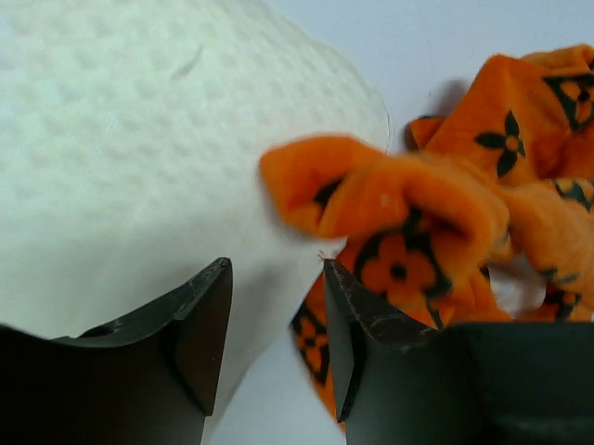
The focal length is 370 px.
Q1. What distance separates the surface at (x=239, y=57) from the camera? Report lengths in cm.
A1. around 17.6 cm

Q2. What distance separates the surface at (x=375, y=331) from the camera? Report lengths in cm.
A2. around 7.5 cm

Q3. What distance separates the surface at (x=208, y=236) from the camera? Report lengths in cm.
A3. around 18.5 cm

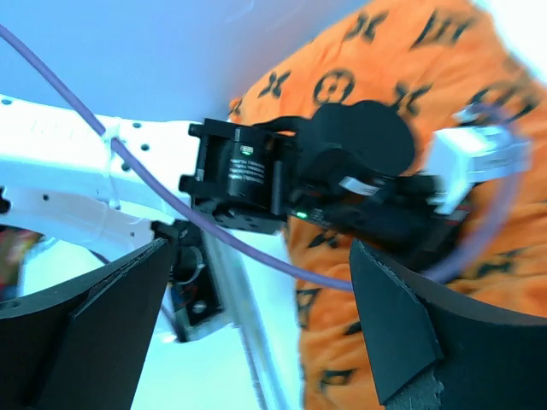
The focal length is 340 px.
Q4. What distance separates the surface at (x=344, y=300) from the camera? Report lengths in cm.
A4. around 35.0 cm

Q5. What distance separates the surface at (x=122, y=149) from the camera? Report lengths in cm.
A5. around 22.9 cm

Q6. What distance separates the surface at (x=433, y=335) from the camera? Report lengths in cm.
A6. around 7.3 cm

